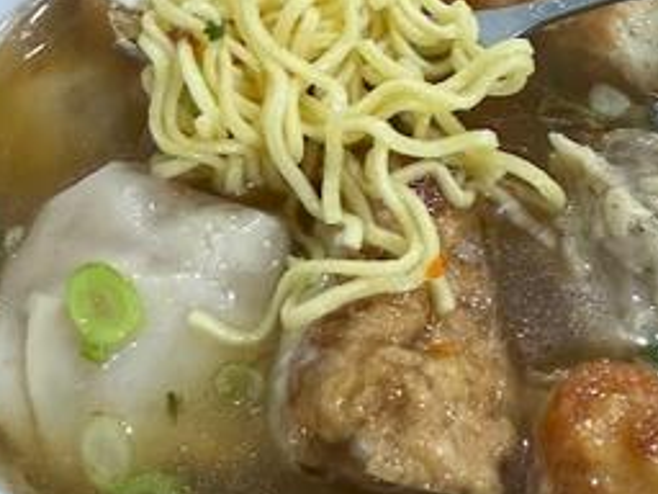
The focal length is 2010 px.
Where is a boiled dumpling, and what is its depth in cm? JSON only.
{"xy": [160, 353], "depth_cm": 37.1}
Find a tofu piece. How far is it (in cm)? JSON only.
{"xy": [407, 387], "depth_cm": 36.2}
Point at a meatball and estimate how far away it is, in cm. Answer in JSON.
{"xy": [628, 469], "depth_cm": 34.6}
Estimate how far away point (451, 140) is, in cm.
39.9
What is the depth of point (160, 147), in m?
0.403
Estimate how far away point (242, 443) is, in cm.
36.3
